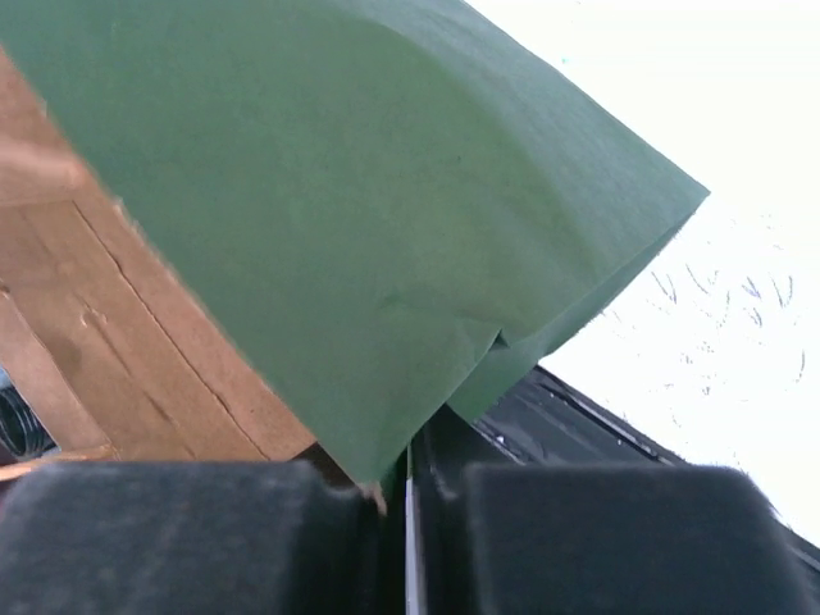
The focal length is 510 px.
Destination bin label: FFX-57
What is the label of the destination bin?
FFX-57
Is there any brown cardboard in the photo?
Yes, on the left side.
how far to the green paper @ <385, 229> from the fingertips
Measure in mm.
47 mm
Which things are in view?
A green sheet, brown cardboard, a white surface with faint marks, a black edge or strip, and dark gripper fingers are in view.
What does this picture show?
A close-up from a gripper camera shows two dark gripper fingers at a folded green sheet, with brown cardboard on the left and a bright white surface on the right.
